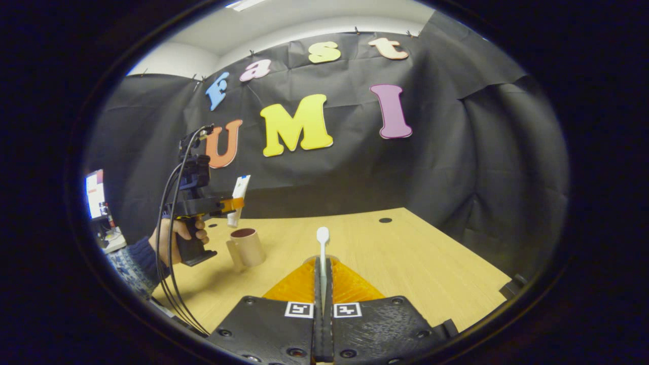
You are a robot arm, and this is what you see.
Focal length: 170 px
Where along the depth axis is the spot at pixel <381, 93>, counting from the camera?
Answer: Approx. 0.593m
distance camera the spot at pixel <238, 100>
Answer: Approx. 0.796m
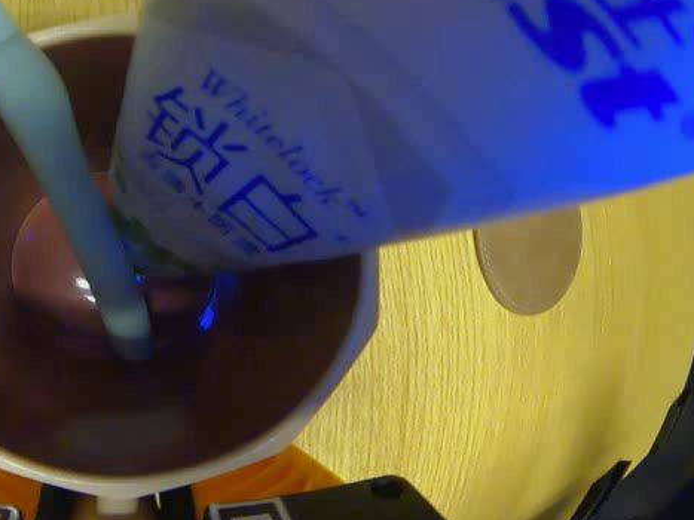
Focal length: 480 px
Where along the depth axis is the spot at pixel <430, 385>, counting from the camera?
Answer: Approx. 0.263m
distance camera the spot at pixel <339, 398>
Answer: Approx. 0.234m
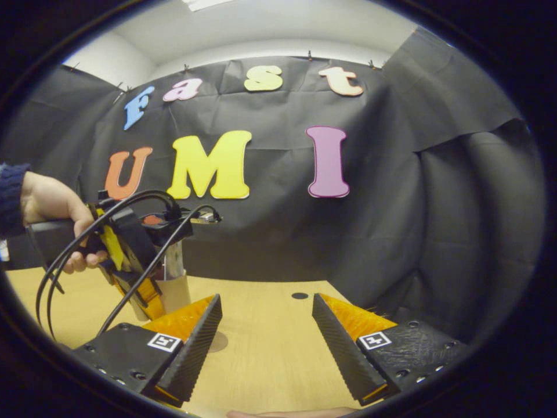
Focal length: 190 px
Where along the depth axis is the spot at pixel <138, 130>, counting from the camera?
Answer: Approx. 0.743m
distance camera the spot at pixel <251, 238>
Answer: Approx. 0.663m
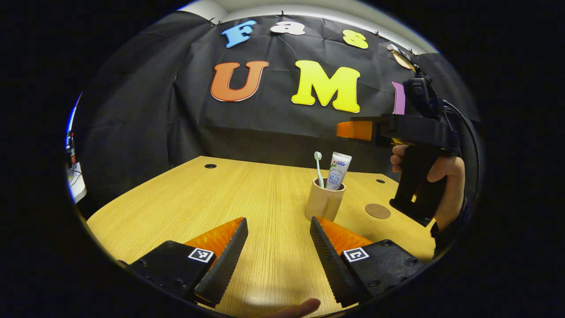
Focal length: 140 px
Where along the depth axis is the spot at pixel <273, 262>, counting from the camera?
Answer: Approx. 0.158m
distance camera the spot at pixel <388, 225>
Answer: Approx. 0.236m
